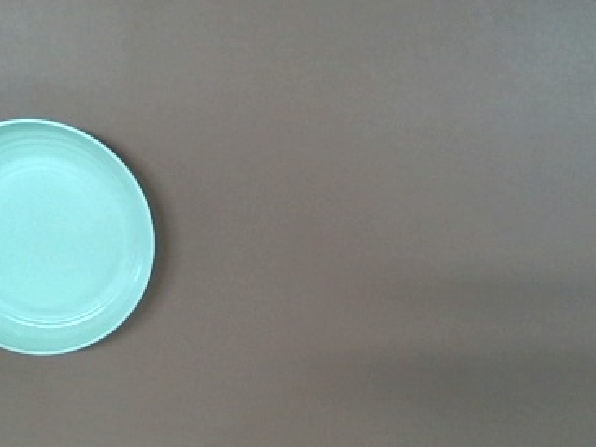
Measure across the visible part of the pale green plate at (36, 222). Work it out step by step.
True size ~ 19.7 cm
Opposite edges: (35, 121), (35, 353)
Size in the image = 353 - 121 = 232 px
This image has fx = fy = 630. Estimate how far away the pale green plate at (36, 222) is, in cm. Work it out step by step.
Depth = focal length * true size / size in the image = 630 * 19.7 / 232 = 53.5 cm
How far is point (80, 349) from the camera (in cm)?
56.5
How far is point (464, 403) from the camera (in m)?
0.568
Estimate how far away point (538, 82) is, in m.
0.518
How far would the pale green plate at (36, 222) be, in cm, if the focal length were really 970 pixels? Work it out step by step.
Depth = focal length * true size / size in the image = 970 * 19.7 / 232 = 82.4 cm
